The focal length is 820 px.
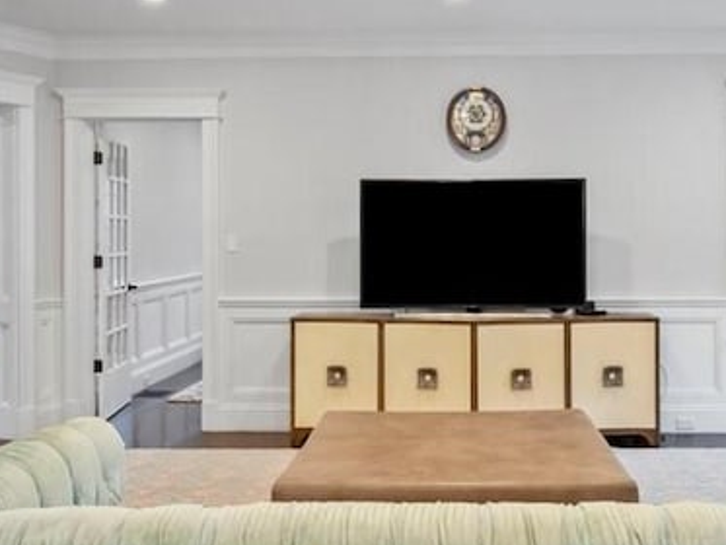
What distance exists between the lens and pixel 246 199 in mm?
5526

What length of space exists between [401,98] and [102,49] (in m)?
2.00

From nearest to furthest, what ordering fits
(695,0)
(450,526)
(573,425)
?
(450,526)
(573,425)
(695,0)

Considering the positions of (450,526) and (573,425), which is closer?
(450,526)

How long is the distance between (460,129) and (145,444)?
279 cm

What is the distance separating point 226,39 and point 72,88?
1.08 metres

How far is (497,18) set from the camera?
15.7ft

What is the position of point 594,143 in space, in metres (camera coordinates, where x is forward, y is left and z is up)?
(5.18, -1.50, 0.84)

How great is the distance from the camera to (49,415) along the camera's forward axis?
5702mm

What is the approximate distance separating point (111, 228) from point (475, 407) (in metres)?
3.05

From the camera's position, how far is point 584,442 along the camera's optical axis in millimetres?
3138

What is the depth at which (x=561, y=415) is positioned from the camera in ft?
11.9

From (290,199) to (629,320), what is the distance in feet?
7.53

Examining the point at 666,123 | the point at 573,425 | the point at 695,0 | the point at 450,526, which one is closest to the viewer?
the point at 450,526

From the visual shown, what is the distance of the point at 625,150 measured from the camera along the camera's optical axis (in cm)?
516

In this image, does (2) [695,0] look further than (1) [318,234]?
No

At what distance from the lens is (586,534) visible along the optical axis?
1.37 meters

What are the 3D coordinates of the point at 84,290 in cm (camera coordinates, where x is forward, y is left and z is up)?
(580, 186, -12)

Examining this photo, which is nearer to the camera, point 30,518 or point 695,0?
point 30,518

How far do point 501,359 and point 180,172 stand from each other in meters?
4.33

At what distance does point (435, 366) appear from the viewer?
195 inches

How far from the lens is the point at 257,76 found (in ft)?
18.0

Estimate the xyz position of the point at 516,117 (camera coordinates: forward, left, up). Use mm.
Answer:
(5247, -1001, 1007)
